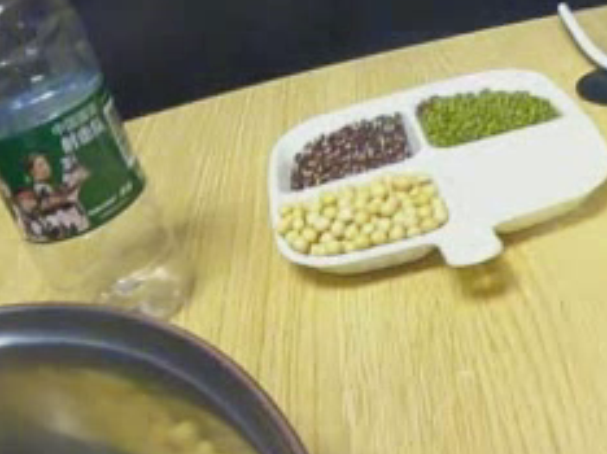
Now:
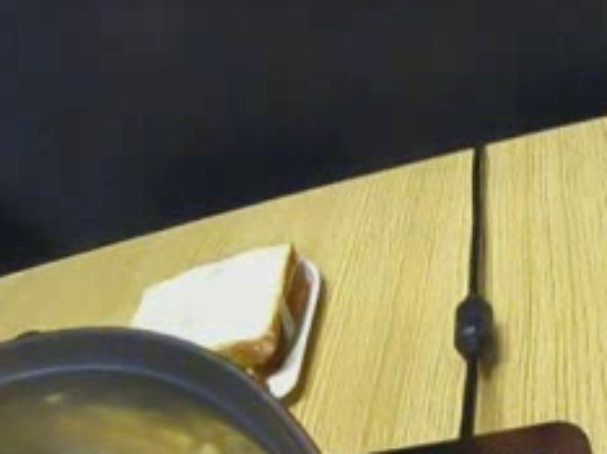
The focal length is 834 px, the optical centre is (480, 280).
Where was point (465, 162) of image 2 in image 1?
out of view
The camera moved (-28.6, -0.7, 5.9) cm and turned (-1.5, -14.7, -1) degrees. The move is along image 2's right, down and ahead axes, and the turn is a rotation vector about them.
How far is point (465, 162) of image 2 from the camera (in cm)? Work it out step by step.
Match in image 1: out of view, so can't triangulate
Estimated depth ≈ 59.8 cm
